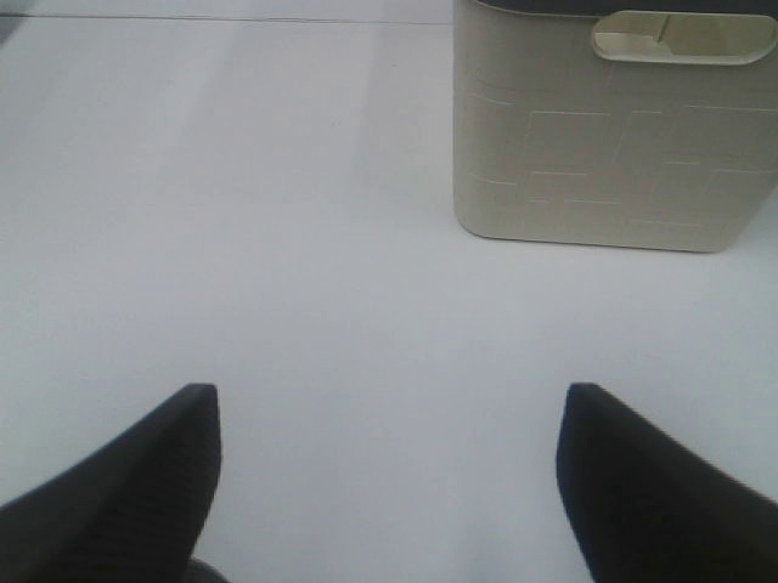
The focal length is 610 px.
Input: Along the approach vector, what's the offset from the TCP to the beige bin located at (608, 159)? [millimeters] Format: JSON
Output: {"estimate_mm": 295}
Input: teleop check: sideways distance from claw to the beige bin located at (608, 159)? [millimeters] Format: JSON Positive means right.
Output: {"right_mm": 149}
